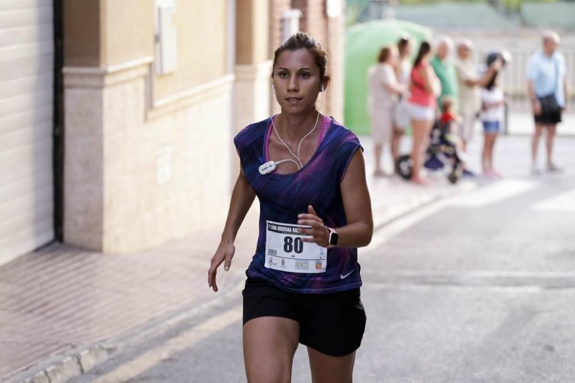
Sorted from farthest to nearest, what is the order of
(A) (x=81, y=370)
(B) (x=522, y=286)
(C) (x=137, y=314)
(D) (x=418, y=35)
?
(D) (x=418, y=35)
(B) (x=522, y=286)
(C) (x=137, y=314)
(A) (x=81, y=370)

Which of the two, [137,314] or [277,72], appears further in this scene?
[137,314]

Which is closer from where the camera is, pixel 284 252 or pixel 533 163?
pixel 284 252

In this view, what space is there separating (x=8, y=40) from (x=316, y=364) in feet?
17.9

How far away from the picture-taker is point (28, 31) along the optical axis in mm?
9812

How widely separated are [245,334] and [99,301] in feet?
13.6

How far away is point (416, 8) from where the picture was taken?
1679 inches

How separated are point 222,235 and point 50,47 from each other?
5.48 m

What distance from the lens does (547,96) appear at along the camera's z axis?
17812mm

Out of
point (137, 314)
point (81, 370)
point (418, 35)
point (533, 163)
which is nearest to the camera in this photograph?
point (81, 370)

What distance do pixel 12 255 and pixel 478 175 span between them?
9691mm

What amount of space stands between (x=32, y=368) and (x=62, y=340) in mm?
734

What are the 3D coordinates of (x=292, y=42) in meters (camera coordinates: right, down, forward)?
(0.02, -0.59, 4.82)

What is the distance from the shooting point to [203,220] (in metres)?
13.5

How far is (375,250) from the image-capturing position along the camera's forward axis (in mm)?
12055

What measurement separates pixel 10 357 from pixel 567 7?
37.5 meters

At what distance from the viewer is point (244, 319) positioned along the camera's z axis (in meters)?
4.88

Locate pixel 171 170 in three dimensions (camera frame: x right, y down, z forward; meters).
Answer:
(-1.15, -0.21, 12.06)

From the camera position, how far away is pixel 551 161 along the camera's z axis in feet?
60.8

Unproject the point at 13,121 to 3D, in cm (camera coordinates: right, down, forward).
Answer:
(-217, -56, 970)

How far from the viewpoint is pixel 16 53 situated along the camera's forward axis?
9648mm

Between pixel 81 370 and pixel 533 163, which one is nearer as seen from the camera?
pixel 81 370

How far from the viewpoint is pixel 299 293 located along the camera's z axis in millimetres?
4840
